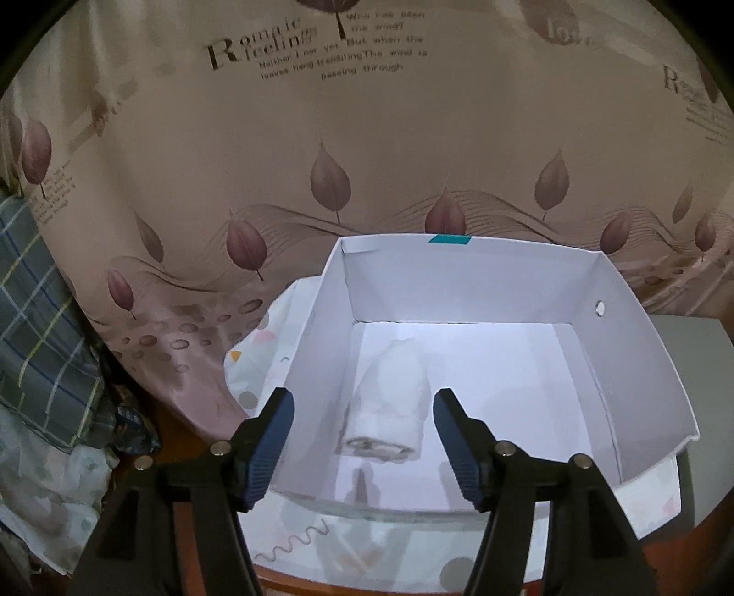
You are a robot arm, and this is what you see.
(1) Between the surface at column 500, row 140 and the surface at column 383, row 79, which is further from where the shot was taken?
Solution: Of the surface at column 383, row 79 and the surface at column 500, row 140, the more distant from the viewpoint is the surface at column 500, row 140.
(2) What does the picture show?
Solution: Black gripper fingers reach toward an open white box with a white item inside, in front of a leaf-print curtain.
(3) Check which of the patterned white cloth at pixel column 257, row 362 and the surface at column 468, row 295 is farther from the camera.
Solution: Looking at the patterned white cloth at pixel column 257, row 362 and the surface at column 468, row 295, the one further back is the patterned white cloth at pixel column 257, row 362.
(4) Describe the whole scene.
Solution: An open white box holding a rolled or folded white item sits on a white patterned cloth, with two black gripper fingers in front of it. Behind it hangs a beige curtain printed with purple-brown leaves and English text. Plaid fabric and another patterned pale cloth are at the left.
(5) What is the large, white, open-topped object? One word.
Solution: Box
